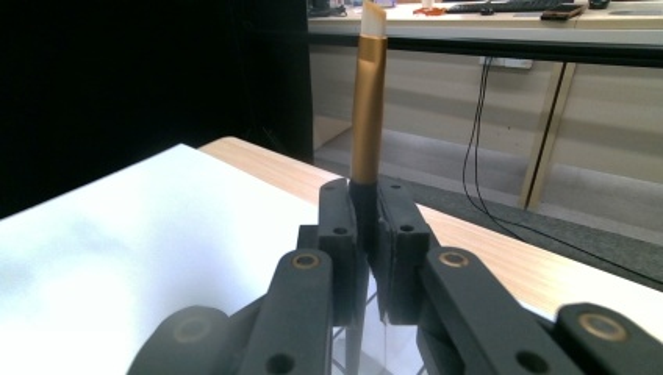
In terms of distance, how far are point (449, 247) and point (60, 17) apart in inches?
57.88

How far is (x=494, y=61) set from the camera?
1.22 m

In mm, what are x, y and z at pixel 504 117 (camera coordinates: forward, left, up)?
(1299, -670, 268)

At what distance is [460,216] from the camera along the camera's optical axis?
1.46 m

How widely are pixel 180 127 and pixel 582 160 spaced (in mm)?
1613

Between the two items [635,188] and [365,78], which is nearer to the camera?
[365,78]

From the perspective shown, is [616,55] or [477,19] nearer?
[616,55]

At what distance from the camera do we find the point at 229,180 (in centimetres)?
52.0

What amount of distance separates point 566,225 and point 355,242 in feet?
5.23

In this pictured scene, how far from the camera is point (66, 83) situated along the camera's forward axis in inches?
45.06

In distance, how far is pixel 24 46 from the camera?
1042mm

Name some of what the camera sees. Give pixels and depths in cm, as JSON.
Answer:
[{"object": "pen", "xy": [368, 94], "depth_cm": 8.4}]

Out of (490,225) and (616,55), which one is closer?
(616,55)

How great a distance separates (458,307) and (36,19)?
57.73 inches

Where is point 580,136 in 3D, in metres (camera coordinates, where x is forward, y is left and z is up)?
(1.185, -0.882, 0.179)

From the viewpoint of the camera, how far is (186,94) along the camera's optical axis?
148.7 cm

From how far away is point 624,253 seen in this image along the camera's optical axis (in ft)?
3.98

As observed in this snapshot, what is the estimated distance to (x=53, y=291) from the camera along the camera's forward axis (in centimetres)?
35.9
